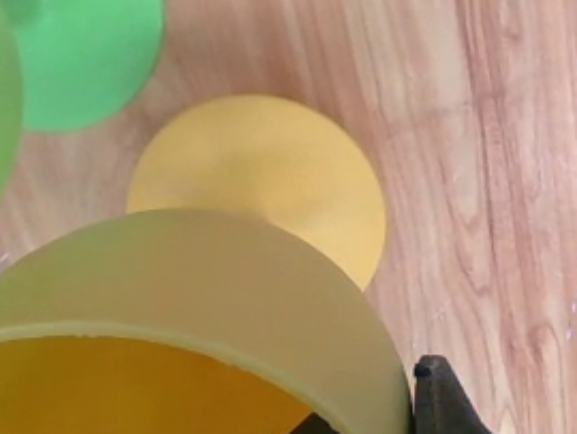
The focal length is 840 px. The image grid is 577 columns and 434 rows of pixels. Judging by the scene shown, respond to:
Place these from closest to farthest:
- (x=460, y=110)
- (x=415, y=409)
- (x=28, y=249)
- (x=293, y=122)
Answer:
(x=415, y=409) → (x=293, y=122) → (x=460, y=110) → (x=28, y=249)

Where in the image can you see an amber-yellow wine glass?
[172,285]

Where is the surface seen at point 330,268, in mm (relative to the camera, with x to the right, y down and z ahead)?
(7, 8, 133)

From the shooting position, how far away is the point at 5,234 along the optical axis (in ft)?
0.938

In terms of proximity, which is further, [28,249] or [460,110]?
[28,249]

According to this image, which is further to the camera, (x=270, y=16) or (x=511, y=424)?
(x=511, y=424)

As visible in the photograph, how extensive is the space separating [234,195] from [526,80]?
95 millimetres

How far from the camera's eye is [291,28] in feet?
0.831

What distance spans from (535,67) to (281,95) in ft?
0.256

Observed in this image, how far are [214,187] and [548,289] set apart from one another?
0.386 ft

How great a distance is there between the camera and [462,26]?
0.247 m

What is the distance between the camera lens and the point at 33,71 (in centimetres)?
26.1

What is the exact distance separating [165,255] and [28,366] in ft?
0.160

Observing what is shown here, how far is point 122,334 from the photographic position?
0.283 feet

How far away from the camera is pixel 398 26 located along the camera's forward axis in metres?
0.249

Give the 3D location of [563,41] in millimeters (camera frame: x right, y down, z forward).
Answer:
(83, -53, 245)

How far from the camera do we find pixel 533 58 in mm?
248

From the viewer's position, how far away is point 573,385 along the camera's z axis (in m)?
0.285
